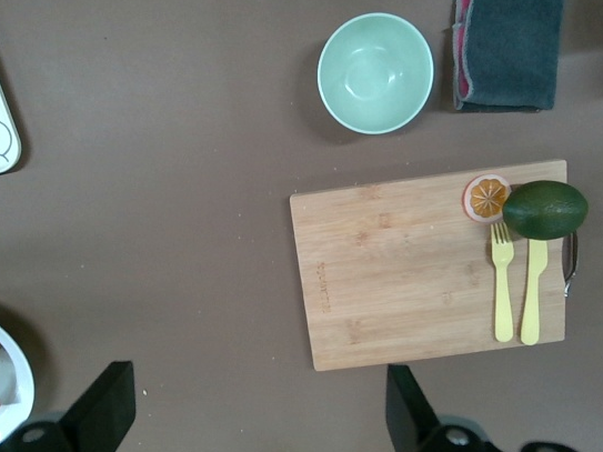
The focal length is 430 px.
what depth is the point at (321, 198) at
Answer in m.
0.515
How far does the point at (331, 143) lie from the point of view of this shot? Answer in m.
0.513
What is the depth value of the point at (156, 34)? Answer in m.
0.481
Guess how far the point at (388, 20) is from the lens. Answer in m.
0.435
